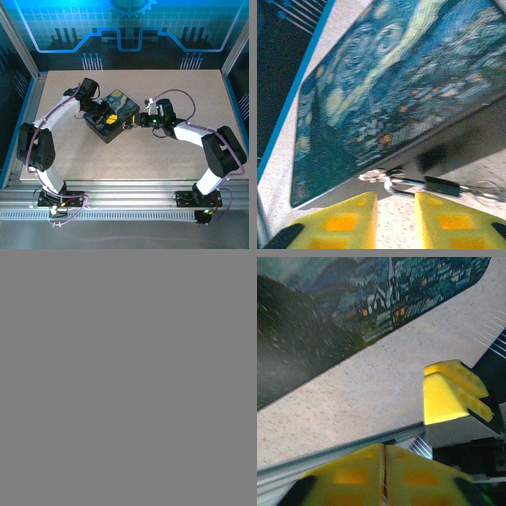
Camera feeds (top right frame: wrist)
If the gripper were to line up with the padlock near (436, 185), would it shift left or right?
right
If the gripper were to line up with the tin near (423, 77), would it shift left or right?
right
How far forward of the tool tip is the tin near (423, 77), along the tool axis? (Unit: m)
Roughly 0.066 m ahead of the tips.
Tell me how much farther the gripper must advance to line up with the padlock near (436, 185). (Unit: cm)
Still 5.3 cm.
